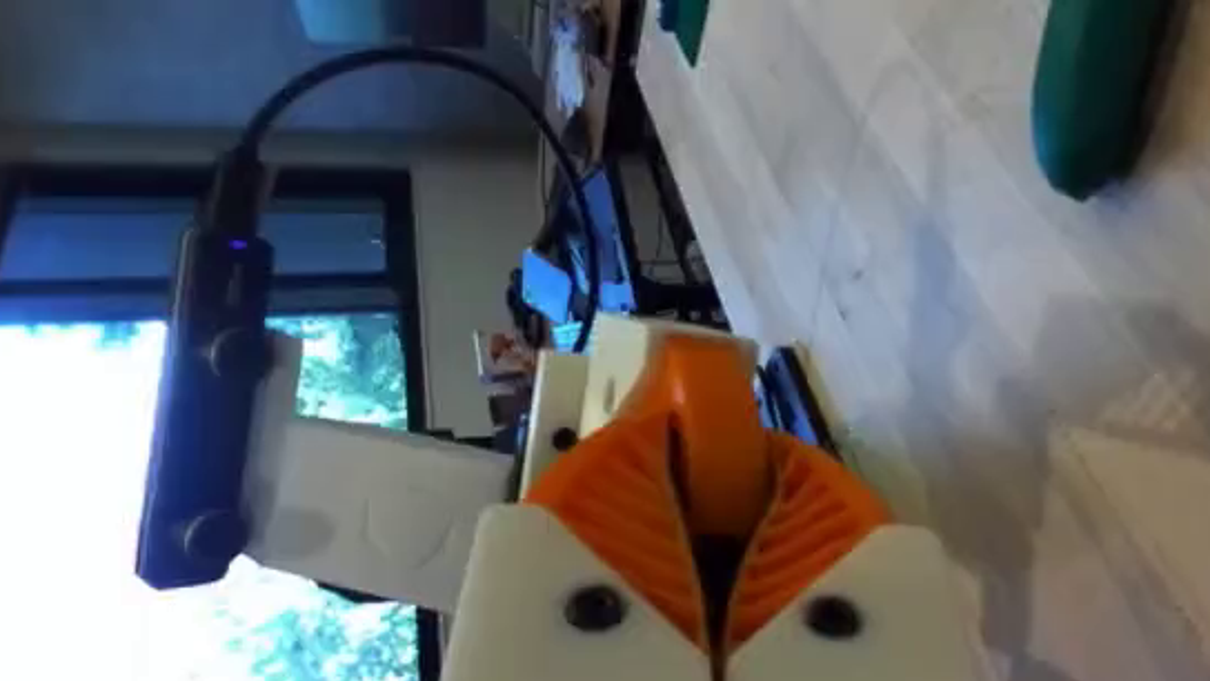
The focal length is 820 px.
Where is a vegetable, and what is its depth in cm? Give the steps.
Pixel: (1097, 92)
Opposite edges: (1034, 82), (1152, 105)
Apparent span = sqrt((1152 - 1034)^2 + (105 - 82)^2) = 120 px
Actual span ≈ 3.7 cm
Distance = focal length * actual span / apparent span = 820 * 3.7 / 120 = 25.3 cm
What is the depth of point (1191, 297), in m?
0.248
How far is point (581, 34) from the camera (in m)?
1.336
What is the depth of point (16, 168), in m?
2.062
